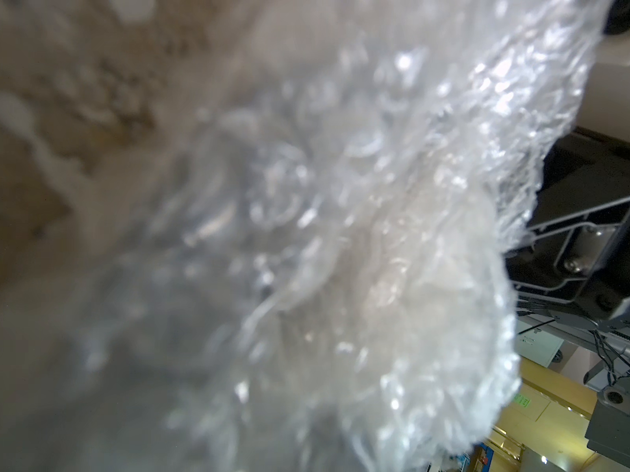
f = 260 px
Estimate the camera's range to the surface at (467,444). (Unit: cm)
7.2 centimeters
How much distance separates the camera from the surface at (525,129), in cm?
7.1 centimeters
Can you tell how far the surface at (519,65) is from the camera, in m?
0.063 meters
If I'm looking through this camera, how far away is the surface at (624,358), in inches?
23.3 inches
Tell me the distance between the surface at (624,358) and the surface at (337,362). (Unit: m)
0.940 meters
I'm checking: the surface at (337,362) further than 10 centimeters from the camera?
nope
